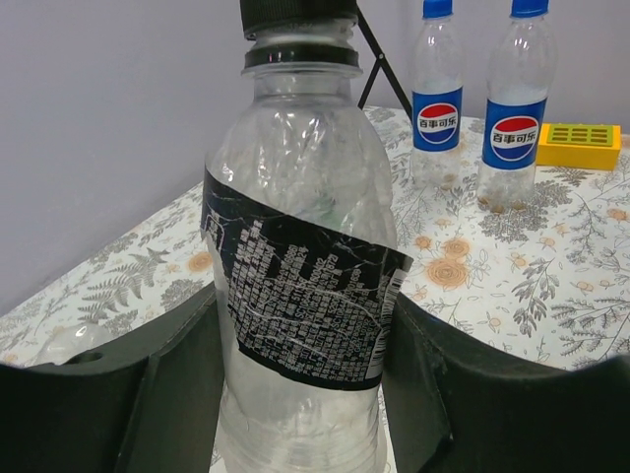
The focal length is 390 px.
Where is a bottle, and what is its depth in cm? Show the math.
Pixel: (524, 63)
Opposite edges: (488, 101), (544, 110)
Size in pixels = √((544 − 488)² + (110 − 101)²) = 57 px
Real size ≈ 5.6 cm
Depth = focal length × real size / size in pixels = 390 × 5.6 / 57 = 38.3 cm
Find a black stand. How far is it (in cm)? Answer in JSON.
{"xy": [381, 63], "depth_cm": 58.3}
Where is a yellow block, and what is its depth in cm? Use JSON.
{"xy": [581, 147], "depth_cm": 50.2}
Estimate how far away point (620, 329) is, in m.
0.336
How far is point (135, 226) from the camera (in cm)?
64.9
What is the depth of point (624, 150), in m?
0.527
